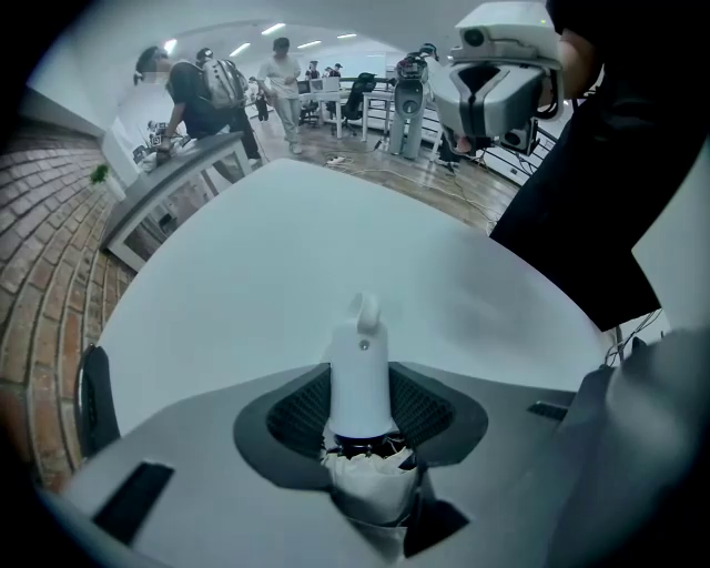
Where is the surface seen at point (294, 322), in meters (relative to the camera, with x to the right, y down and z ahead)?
(-0.051, 0.032, 0.133)

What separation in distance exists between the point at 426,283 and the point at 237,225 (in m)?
0.242

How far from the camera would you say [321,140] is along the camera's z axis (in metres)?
2.010

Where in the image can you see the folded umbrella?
[361, 356]

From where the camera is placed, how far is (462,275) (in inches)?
6.23

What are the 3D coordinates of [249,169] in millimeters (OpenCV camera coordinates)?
(-539, -582, 664)

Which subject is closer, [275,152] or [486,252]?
[486,252]

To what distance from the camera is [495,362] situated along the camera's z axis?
0.117 m

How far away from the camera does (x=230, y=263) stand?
0.161 metres

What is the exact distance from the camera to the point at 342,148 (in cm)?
182.5

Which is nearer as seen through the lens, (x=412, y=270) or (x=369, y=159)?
(x=412, y=270)

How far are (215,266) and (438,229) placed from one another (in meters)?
0.269

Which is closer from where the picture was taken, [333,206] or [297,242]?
[297,242]

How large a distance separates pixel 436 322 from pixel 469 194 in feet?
6.280

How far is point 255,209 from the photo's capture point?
20.7cm

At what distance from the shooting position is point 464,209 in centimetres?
126.9

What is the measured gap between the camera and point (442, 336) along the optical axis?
129mm

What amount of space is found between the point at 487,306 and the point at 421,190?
5.221 feet
